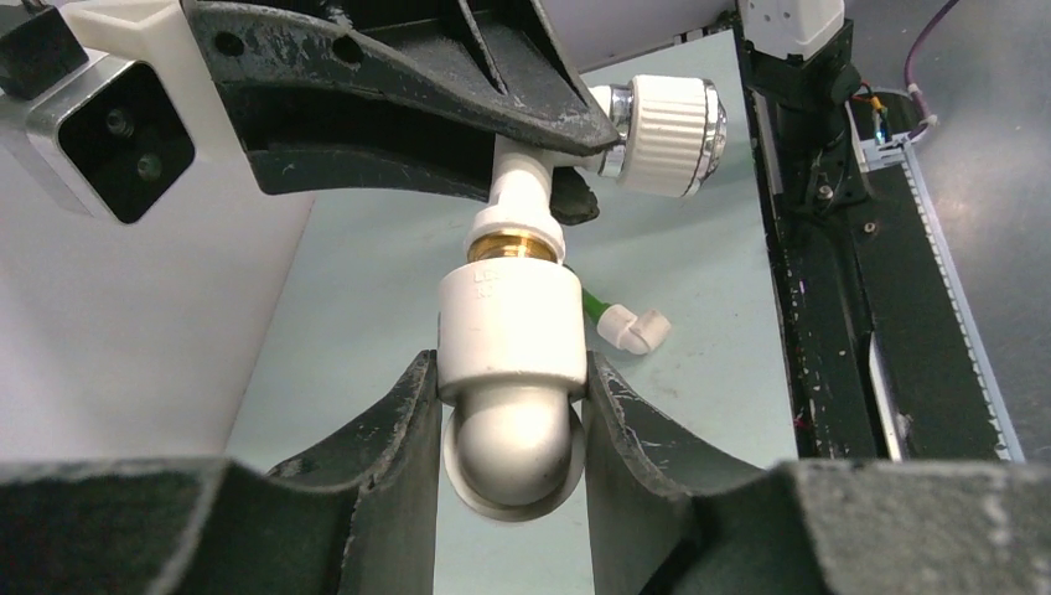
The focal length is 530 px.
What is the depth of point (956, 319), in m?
0.433
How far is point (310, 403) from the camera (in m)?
0.694
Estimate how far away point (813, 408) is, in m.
0.446
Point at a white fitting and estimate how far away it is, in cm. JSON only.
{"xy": [512, 352], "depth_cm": 11.7}
